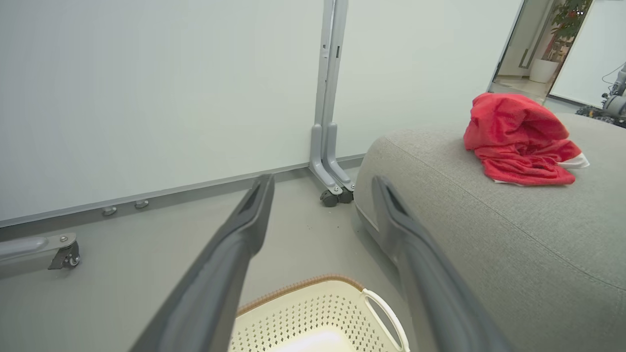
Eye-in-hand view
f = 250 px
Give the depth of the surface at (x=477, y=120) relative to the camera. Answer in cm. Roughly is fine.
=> 42 centimetres
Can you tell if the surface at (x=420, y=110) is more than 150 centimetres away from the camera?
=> no
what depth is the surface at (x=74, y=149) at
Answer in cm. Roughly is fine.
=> 58 centimetres
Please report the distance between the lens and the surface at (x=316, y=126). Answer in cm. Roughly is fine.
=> 87 centimetres
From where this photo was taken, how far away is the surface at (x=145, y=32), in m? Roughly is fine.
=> 0.53 metres
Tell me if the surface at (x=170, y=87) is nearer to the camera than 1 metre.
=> yes
